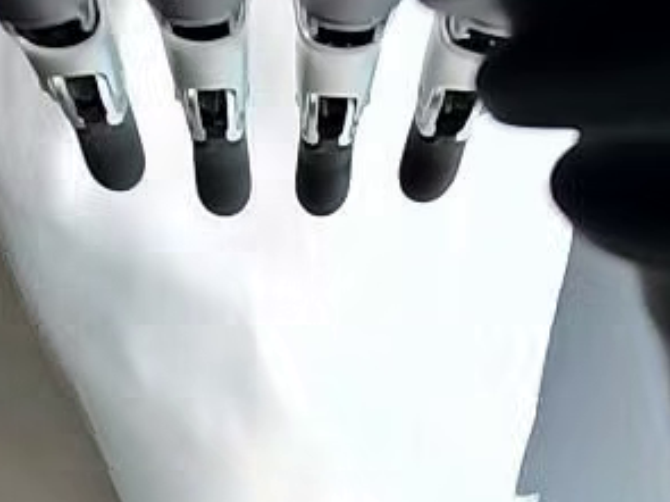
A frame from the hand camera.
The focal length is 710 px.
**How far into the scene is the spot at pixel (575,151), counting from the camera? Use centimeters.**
7.8cm

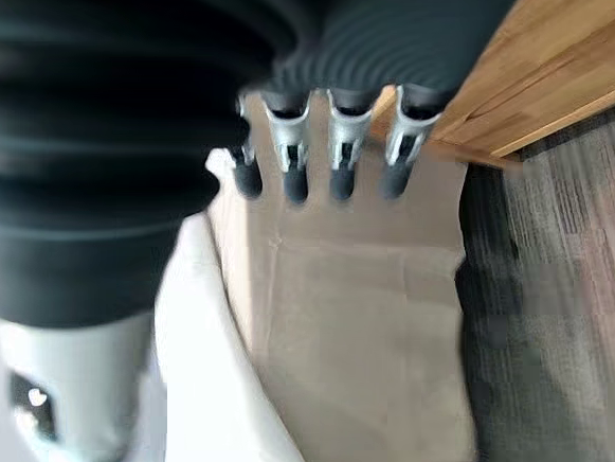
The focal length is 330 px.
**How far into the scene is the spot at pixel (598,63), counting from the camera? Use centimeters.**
46.0cm

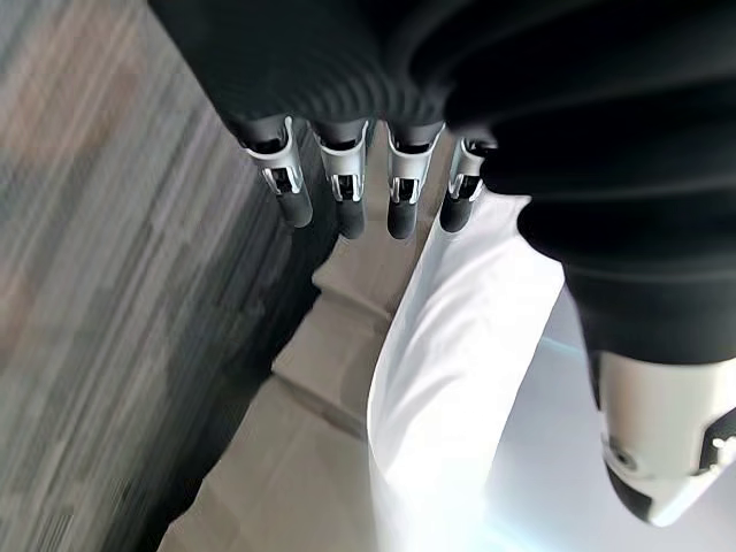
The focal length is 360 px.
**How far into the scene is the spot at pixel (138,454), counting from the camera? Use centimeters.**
74.5cm

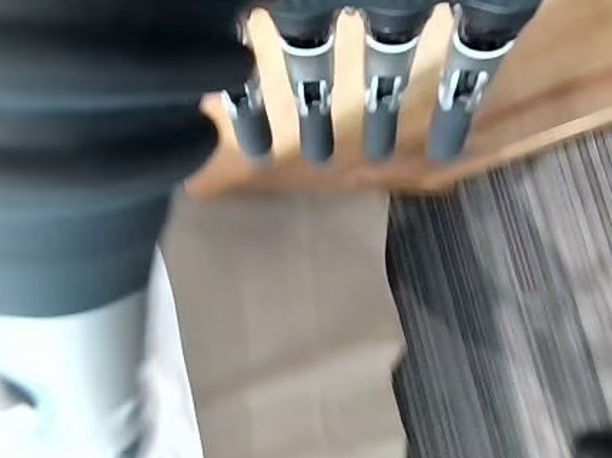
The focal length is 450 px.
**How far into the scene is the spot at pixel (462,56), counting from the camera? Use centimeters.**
11.3cm

